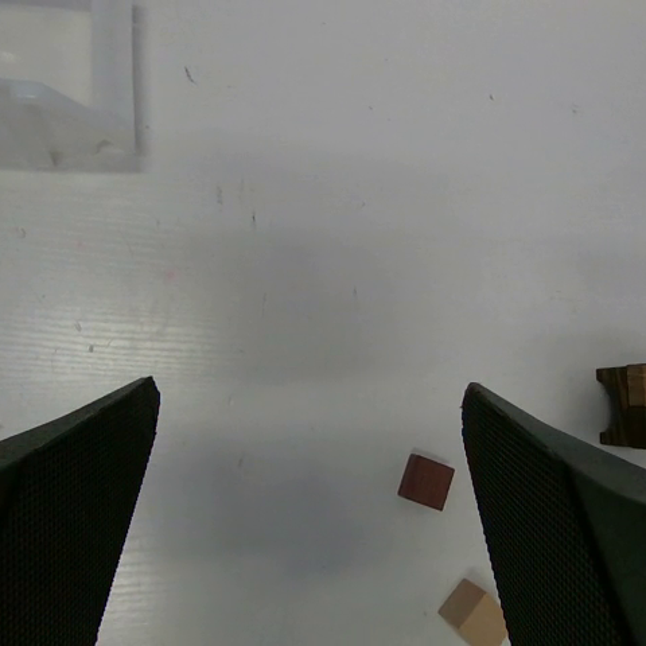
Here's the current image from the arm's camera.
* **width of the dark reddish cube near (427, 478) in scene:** 3.2 centimeters.
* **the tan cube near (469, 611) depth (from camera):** 33.4 centimeters.
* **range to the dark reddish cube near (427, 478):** 35.1 centimeters.
